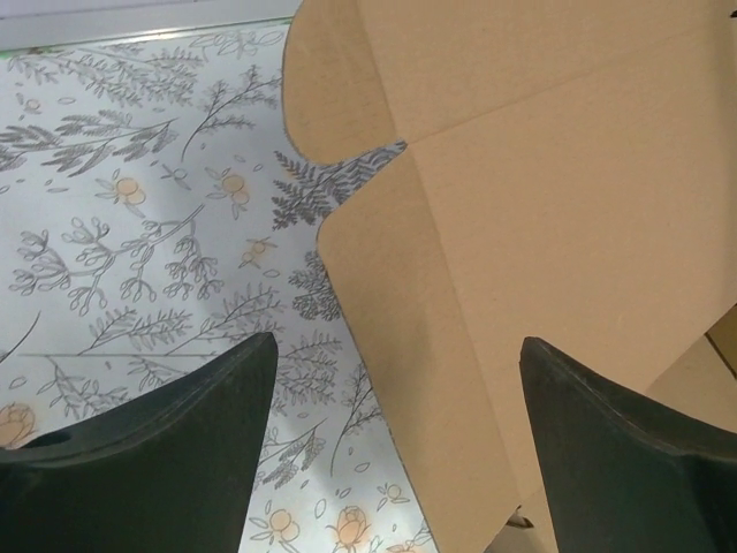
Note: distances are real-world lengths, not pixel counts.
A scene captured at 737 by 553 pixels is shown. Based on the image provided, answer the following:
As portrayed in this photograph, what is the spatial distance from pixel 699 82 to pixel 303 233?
0.25 metres

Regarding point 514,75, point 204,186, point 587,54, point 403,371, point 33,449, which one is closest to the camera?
point 33,449

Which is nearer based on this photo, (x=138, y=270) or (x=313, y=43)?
(x=313, y=43)

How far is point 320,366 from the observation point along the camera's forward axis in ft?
0.95

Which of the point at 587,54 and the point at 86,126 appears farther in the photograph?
the point at 86,126

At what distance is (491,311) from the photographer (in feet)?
0.69

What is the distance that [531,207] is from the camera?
0.21 m

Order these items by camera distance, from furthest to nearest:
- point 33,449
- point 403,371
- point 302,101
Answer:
point 403,371, point 302,101, point 33,449

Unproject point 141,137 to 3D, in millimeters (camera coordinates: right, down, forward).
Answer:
(-133, -82, 303)

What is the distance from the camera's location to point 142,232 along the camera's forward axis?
287 millimetres

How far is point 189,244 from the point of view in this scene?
0.956ft

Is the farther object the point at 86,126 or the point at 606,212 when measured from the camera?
the point at 86,126

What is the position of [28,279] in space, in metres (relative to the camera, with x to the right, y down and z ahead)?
(-0.172, 0.002, 0.264)

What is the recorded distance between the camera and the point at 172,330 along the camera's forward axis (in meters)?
0.28

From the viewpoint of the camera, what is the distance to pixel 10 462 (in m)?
0.05

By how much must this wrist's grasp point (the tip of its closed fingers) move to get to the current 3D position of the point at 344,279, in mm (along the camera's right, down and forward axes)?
(-17, -19, 13)

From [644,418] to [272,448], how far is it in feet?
0.74

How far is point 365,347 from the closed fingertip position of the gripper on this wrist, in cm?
2.2

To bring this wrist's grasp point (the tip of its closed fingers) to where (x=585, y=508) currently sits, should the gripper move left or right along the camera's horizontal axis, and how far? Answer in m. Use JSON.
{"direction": "right", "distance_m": 0.033}

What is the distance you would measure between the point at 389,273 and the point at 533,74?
112 mm

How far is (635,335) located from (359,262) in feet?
0.61

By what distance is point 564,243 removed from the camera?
0.23 metres

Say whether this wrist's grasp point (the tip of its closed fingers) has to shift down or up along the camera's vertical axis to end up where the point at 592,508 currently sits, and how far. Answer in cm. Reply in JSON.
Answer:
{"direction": "down", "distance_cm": 2.4}

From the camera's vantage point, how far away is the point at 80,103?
0.981 ft

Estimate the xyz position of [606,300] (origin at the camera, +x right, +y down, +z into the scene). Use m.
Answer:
(0.125, 0.012, 0.250)

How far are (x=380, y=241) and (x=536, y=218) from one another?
0.281 feet

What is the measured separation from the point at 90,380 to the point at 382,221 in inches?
7.17
